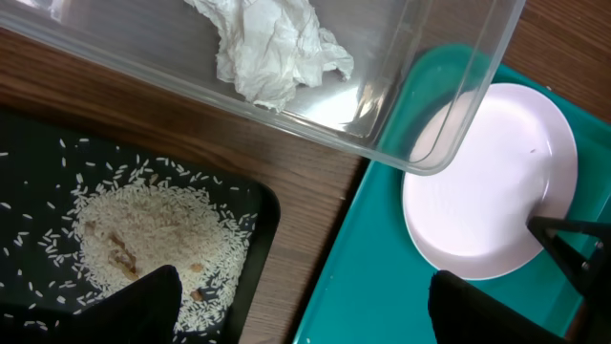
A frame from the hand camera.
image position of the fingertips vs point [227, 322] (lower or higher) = higher
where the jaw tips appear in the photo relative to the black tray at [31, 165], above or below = below
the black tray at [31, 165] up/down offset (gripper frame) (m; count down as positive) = 0.023
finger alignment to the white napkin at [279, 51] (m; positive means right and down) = [-0.018, -0.054]
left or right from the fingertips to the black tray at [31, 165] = left
